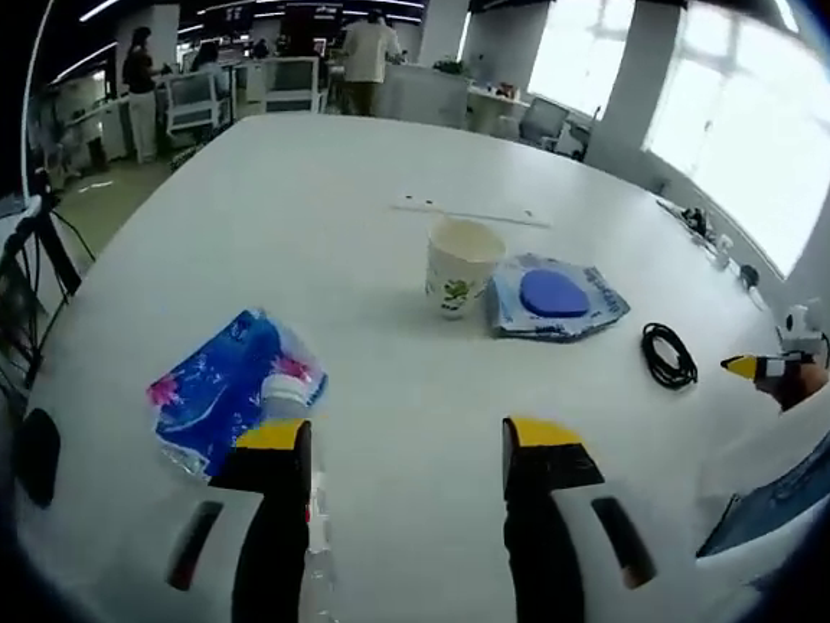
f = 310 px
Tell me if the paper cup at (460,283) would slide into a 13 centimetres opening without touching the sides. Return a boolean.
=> True
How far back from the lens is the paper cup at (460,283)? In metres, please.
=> 0.268 metres.
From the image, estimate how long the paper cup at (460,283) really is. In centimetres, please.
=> 9.3 centimetres.
